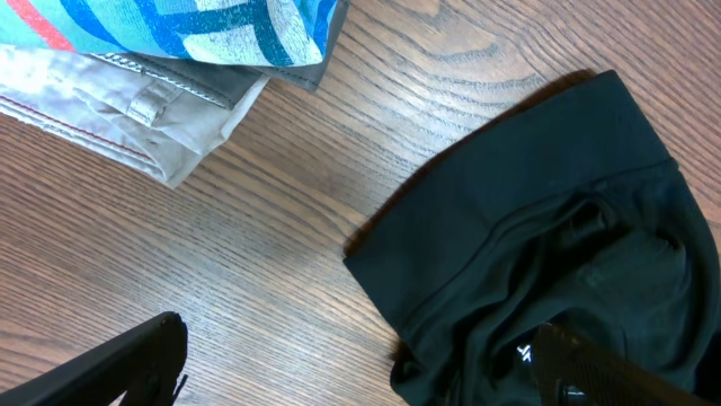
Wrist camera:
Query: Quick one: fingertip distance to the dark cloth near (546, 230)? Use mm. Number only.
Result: 165
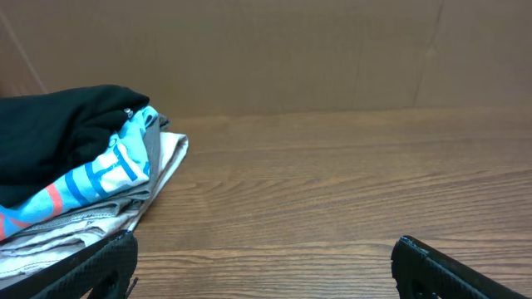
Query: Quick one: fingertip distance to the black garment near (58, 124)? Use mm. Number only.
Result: 300
